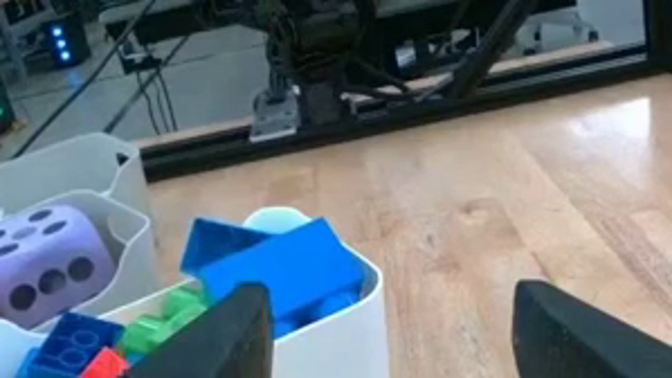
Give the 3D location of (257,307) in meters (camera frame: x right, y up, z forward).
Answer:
(-0.010, -0.015, 0.096)

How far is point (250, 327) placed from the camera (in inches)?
3.50

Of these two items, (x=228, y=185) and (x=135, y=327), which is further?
(x=228, y=185)

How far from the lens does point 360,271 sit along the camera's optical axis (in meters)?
0.330

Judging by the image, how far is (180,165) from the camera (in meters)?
0.772

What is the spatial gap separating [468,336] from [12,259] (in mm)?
278

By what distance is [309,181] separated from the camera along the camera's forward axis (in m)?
0.677

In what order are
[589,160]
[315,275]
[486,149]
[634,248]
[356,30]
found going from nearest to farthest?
1. [315,275]
2. [634,248]
3. [589,160]
4. [486,149]
5. [356,30]

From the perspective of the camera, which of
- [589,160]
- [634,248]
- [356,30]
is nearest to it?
[634,248]

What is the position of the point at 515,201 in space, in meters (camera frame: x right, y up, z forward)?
(0.136, -0.009, 0.555)

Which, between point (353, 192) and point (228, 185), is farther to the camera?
point (228, 185)

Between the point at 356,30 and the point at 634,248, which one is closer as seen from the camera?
the point at 634,248

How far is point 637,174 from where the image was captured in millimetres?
552

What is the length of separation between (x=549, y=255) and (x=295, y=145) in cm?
35.3

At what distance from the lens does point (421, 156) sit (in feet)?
2.225

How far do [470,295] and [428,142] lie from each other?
28.2cm

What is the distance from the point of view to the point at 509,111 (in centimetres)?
73.9

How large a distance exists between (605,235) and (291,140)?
0.368 m

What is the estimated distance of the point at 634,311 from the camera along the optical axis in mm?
398

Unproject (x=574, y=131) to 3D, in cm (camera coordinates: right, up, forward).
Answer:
(21.2, 5.1, 65.3)

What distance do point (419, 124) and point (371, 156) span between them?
0.084 m

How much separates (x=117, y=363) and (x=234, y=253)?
7.3cm

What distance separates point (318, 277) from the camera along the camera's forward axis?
1.060 feet
